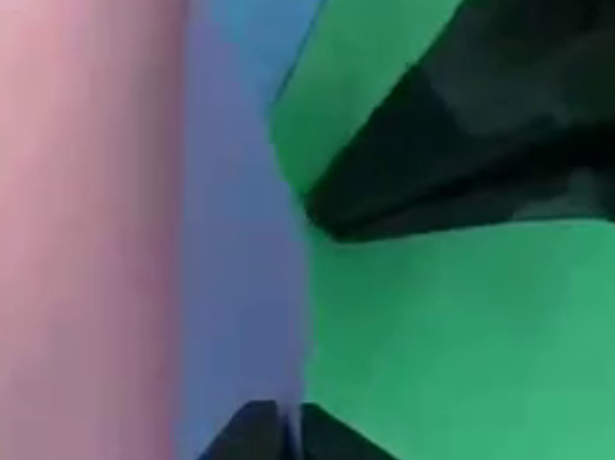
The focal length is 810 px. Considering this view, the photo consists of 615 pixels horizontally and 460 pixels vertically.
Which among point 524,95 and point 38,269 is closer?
point 38,269

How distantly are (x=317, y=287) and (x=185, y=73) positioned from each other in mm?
53

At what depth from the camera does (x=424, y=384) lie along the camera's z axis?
0.202m

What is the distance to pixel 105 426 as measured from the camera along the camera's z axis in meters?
0.135

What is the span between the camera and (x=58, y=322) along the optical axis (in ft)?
0.435

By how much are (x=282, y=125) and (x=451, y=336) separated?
7.5 centimetres

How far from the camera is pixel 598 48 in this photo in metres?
0.160

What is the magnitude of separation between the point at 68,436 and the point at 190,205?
0.170 feet

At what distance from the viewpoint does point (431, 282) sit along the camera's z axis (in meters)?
0.212

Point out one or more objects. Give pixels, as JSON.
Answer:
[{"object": "blue strip", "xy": [247, 237]}]

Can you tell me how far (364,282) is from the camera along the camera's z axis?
0.628ft

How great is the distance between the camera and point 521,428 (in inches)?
9.09

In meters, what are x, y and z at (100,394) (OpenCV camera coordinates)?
(-0.036, 0.028, 0.136)

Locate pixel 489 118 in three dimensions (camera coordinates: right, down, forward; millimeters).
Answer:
(35, -21, 167)

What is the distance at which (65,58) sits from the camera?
14.4 centimetres

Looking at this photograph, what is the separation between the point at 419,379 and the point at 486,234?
0.053 m

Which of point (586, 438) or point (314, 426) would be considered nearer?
point (314, 426)

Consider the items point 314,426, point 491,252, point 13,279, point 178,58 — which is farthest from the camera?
point 491,252
